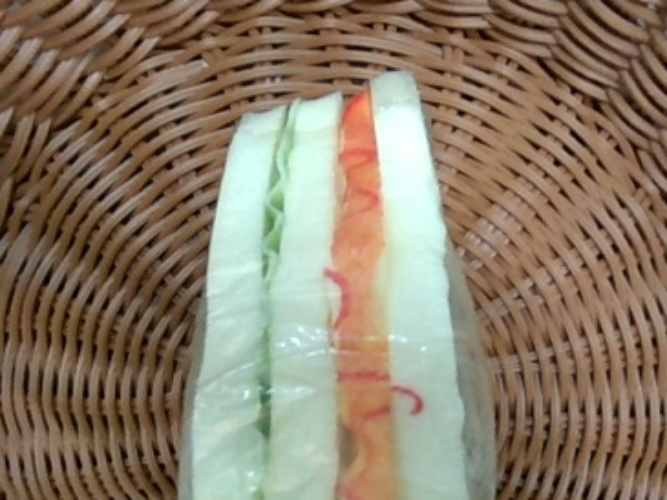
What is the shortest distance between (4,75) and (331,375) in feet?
0.406

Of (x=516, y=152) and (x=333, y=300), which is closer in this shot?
(x=333, y=300)

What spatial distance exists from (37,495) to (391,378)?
0.485 feet

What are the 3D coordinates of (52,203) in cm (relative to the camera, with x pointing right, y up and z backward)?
(-7.9, 1.3, -21.2)

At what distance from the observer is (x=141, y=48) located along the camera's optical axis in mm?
201

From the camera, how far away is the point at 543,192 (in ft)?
0.625

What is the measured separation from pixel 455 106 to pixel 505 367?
74 millimetres

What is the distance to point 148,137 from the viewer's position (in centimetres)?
20.8

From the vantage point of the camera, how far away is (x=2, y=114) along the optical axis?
7.81 inches

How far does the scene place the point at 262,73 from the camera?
19.9 centimetres

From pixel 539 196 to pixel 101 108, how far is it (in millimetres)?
123

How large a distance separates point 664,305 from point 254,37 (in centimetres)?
13.5

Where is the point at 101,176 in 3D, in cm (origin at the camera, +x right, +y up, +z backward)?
(-6.5, 2.0, -21.0)

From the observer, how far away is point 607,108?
188mm

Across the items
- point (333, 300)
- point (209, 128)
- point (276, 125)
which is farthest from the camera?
point (209, 128)

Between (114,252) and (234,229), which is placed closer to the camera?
(234,229)

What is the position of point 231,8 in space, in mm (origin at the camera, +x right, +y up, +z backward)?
(-26, 63, -195)

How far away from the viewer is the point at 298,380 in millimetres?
124

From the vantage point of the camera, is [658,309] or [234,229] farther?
[658,309]

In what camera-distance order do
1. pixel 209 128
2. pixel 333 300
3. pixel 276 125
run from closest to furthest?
pixel 333 300 → pixel 276 125 → pixel 209 128

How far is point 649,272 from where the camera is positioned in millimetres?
190

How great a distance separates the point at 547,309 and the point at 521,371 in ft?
0.063

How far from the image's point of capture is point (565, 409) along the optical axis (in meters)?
0.199
